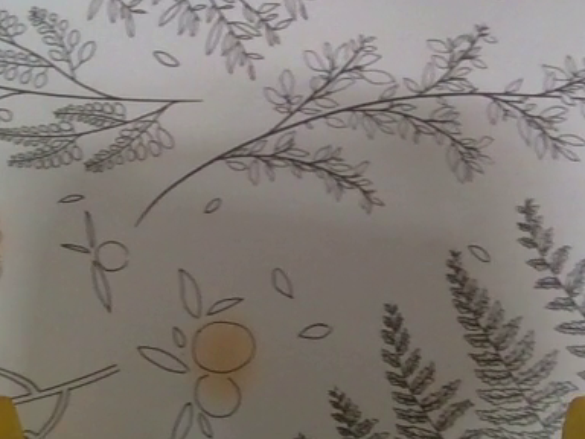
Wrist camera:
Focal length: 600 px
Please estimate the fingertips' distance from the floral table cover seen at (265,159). about 5.7 centimetres
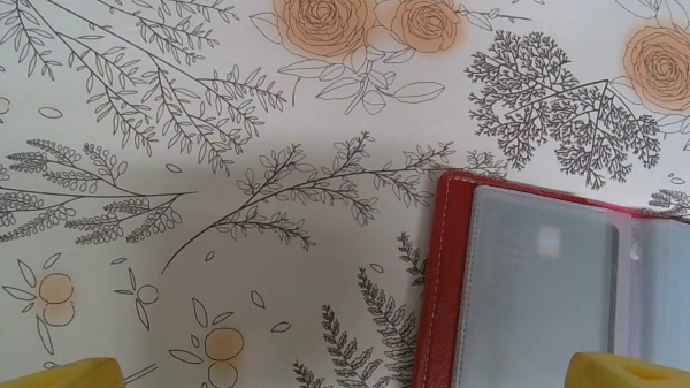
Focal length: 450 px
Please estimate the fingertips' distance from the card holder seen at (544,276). about 10.5 centimetres
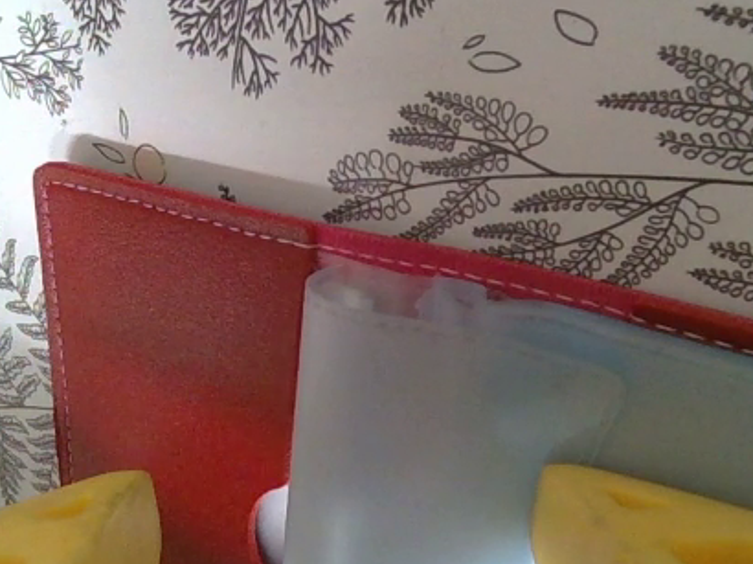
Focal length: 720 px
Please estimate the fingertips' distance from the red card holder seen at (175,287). about 4.6 centimetres
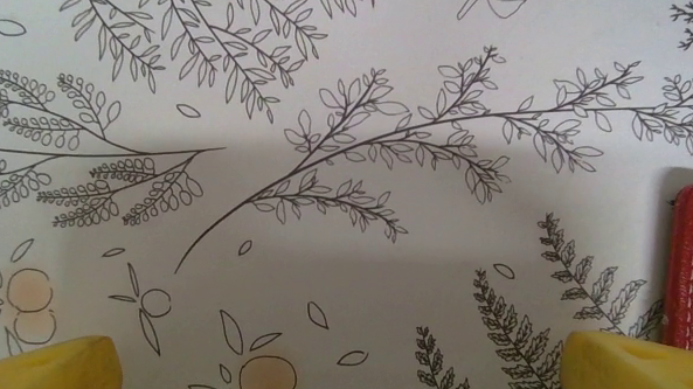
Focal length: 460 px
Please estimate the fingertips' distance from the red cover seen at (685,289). about 7.4 centimetres
